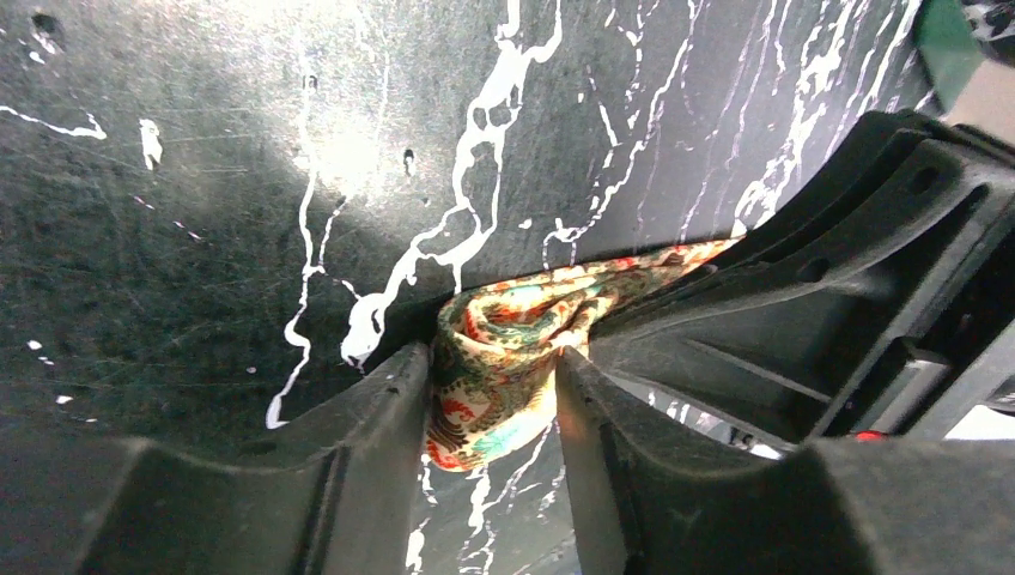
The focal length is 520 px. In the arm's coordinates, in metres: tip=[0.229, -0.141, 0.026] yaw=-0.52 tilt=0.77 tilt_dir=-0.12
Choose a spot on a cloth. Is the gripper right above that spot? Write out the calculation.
Cloth: at (505, 389)
Where the gripper would land: (489, 353)
Offset right in the image ≈ -0.006 m, ignoring height (the point only appears right of the landing spot because of the viewpoint)
Offset up in the image ≈ -0.001 m
Image right, in the arm's axes = (cos(yaw), sin(yaw)) = (cos(-0.52), sin(-0.52)) = (0.868, -0.497)
Image up, in the arm's axes = (-sin(yaw), cos(yaw)) = (0.497, 0.868)
Move = offset right · image right + offset up · image up = -0.006 · (0.868, -0.497) + (-0.001) · (0.497, 0.868) = (-0.006, 0.002) m
Target = tip + move = (0.229, -0.141) + (-0.006, 0.002) = (0.223, -0.139) m
Distance to move = √((-0.006)² + 0.002²) = 0.006 m
Lined up (within 0.02 m)? 0.006 < 0.02, so yes
